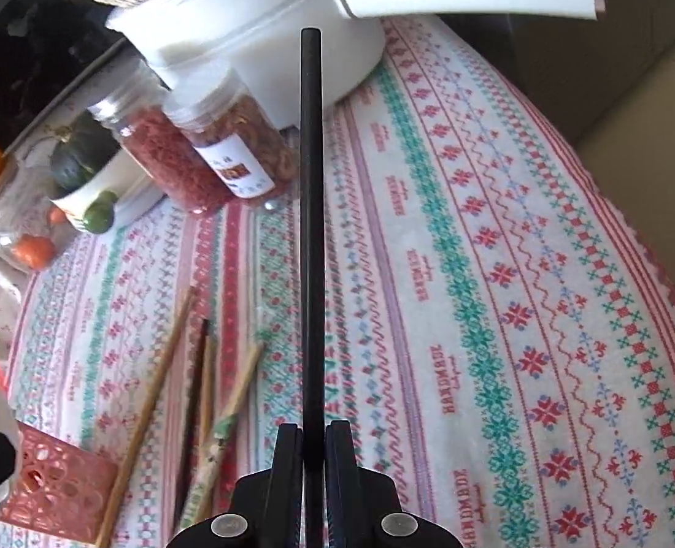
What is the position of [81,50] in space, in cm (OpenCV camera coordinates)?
(-32.7, -30.2, 47.2)

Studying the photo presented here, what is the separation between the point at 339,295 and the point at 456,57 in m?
0.260

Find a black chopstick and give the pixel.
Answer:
[312, 243]

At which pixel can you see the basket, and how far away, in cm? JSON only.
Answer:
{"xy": [61, 482], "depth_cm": 23.4}

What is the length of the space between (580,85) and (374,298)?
511mm

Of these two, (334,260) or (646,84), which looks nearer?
(334,260)

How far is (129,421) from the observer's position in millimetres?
301

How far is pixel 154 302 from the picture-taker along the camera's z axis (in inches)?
14.16

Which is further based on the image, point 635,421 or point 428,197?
point 428,197

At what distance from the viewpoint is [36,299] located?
1.480ft

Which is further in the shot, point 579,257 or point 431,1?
point 431,1

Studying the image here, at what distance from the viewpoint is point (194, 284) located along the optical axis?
0.351 metres

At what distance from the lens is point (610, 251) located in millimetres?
227

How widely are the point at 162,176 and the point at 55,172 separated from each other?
163 mm

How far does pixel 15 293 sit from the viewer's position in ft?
1.862

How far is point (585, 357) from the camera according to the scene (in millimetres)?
203

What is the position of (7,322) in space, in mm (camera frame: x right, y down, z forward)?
(-532, 67, 589)

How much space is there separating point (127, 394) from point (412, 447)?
8.85 inches

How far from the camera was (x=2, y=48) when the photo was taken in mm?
401
